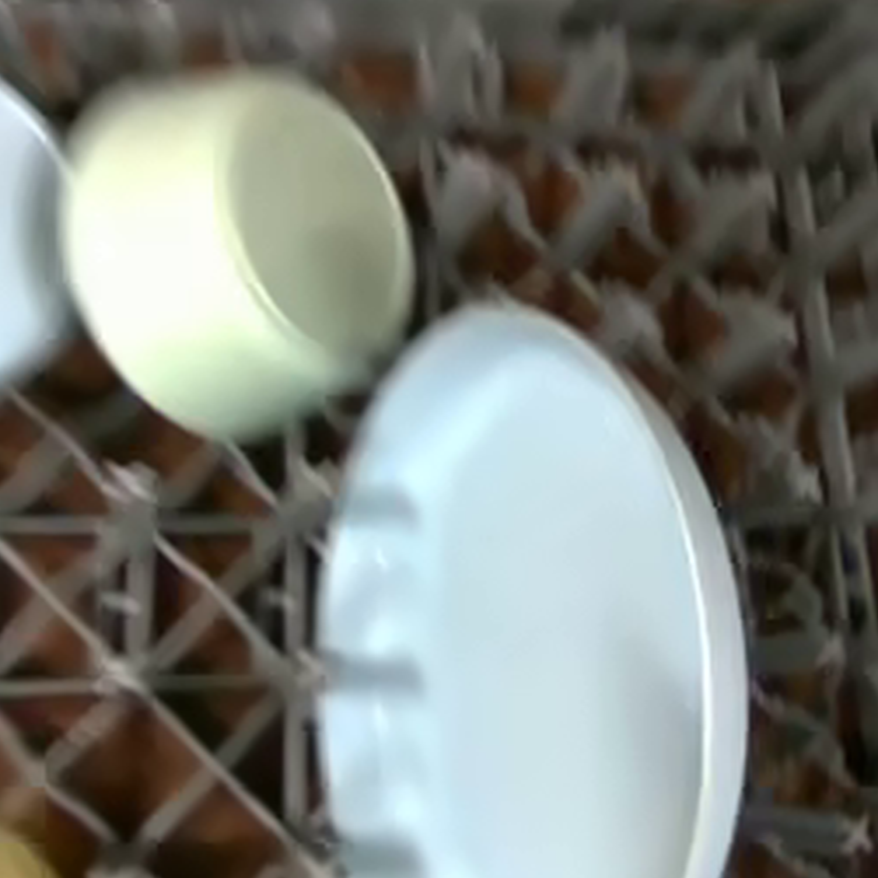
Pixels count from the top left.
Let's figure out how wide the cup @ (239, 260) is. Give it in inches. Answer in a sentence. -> That'd be about 4.3 inches.
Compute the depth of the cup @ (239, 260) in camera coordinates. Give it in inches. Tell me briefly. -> 12.6 inches.
